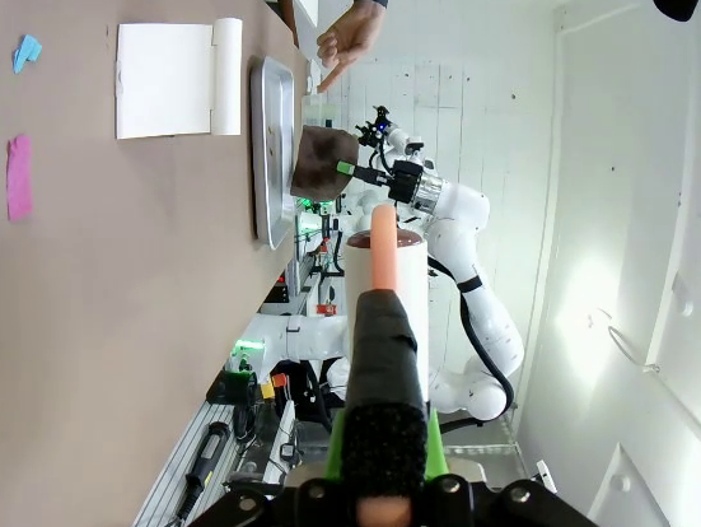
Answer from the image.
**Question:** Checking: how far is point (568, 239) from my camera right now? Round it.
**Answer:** I'd say 352 cm.

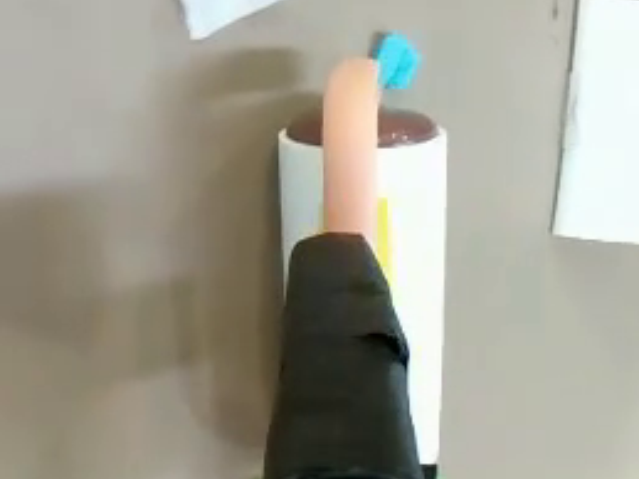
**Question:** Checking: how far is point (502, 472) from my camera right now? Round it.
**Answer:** I'd say 38 cm.

